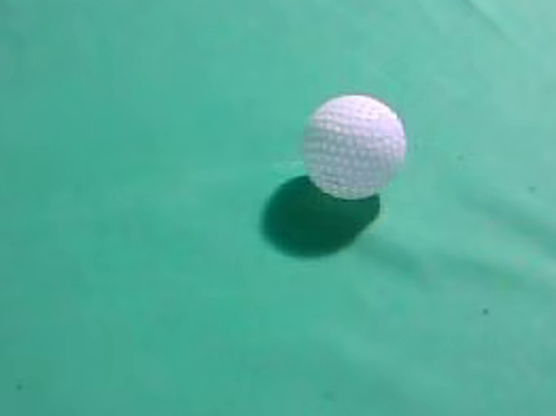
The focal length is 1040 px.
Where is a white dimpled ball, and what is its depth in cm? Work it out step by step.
Location: (355, 134)
Endpoints: (304, 147), (406, 147)
Size in the image = 406 - 304 = 102 px
Real size ~ 3.7 cm
Distance from the camera = focal length * real size / size in the image = 1040 * 3.7 / 102 = 37.7 cm
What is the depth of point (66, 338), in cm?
35.5
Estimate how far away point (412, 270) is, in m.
0.38
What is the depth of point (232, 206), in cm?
40.7
